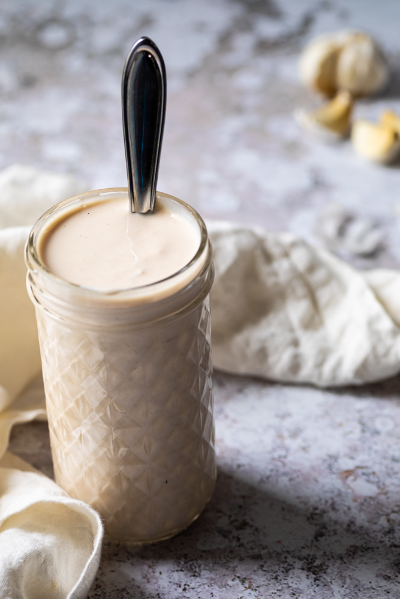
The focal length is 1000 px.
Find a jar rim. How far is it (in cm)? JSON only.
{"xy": [113, 293], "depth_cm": 34.4}
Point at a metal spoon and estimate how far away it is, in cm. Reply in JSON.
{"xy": [143, 121], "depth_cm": 35.2}
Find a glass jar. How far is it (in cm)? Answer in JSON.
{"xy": [129, 389], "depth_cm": 36.7}
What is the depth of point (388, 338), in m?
0.476
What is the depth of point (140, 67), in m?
0.343
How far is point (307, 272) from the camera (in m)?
0.504
